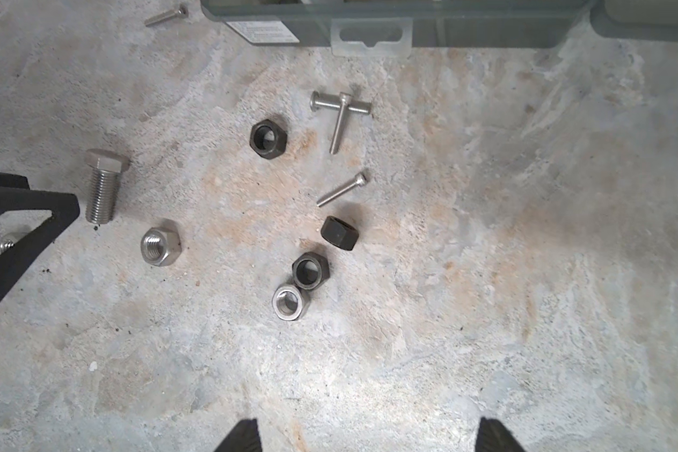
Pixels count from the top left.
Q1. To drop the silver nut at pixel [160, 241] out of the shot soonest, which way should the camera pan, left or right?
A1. Right.

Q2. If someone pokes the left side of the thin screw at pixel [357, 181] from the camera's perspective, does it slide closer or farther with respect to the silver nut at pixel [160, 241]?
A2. Farther.

